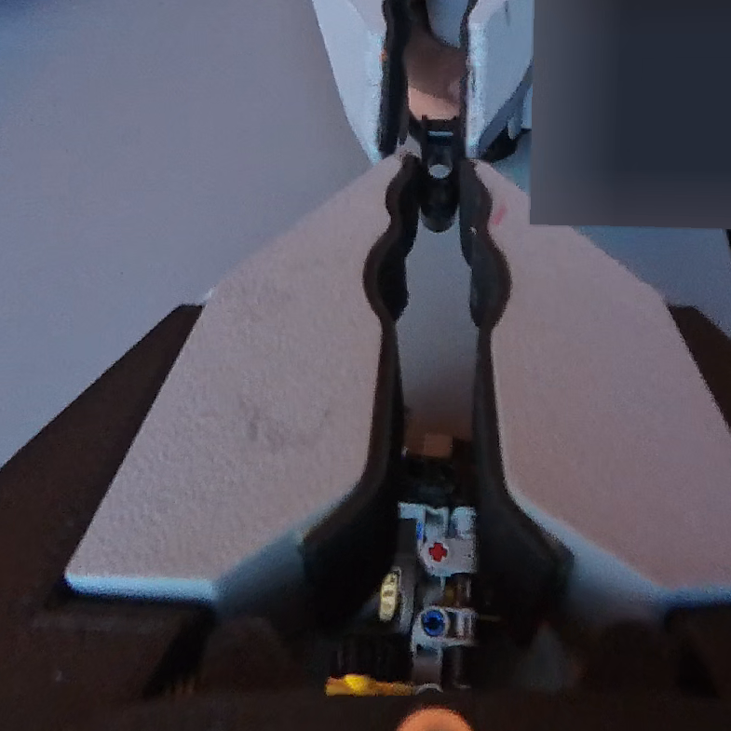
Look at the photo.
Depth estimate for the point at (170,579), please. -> 7.1cm.
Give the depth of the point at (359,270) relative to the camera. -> 10.2cm.
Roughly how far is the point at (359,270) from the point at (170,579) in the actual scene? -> 4.7cm.
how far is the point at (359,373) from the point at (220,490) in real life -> 2.0cm.
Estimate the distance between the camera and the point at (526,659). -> 21.2cm.
